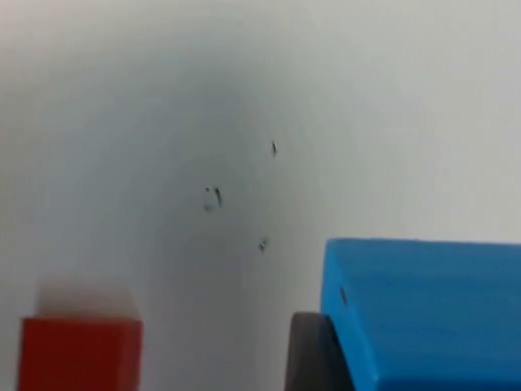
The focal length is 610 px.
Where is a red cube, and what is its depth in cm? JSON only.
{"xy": [79, 364], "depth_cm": 27.9}
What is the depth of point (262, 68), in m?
0.34
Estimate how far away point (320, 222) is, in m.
0.33
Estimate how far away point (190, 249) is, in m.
0.33
